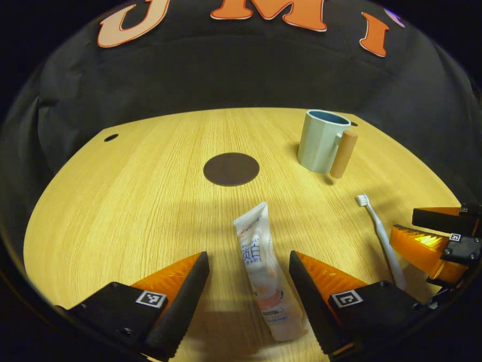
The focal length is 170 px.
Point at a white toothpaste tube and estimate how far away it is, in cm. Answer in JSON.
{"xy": [267, 274], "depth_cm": 13.2}
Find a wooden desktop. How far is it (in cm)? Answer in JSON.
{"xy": [131, 212], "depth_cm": 19.8}
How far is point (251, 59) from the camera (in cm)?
37.9
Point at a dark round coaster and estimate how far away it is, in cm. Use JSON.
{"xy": [231, 169], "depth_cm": 27.4}
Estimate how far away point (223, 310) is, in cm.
11.7
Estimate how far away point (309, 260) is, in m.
0.12
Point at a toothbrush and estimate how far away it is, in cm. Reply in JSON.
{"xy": [381, 238], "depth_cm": 16.6}
